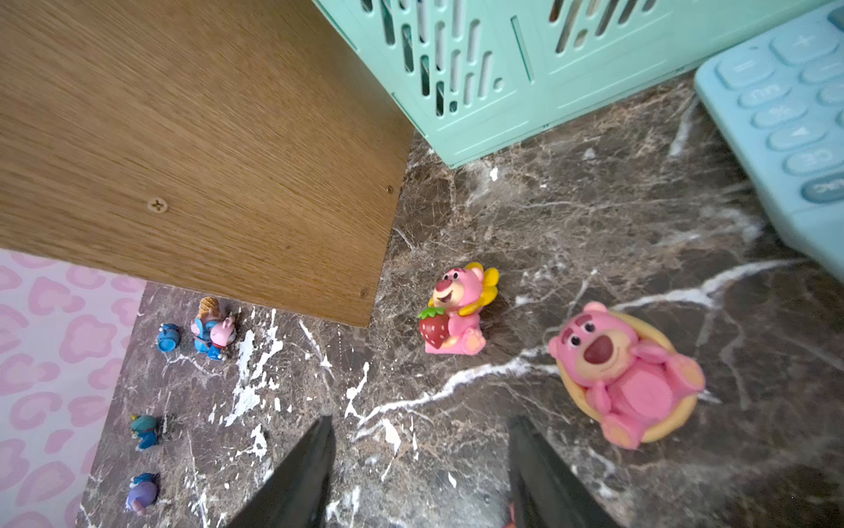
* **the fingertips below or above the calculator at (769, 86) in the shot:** below
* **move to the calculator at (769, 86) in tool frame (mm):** 175 right / 97 up / 108 forward
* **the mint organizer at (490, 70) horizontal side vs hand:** right
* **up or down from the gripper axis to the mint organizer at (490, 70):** up
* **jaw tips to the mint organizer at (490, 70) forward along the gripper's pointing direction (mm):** 152
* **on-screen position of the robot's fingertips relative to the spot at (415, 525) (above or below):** above
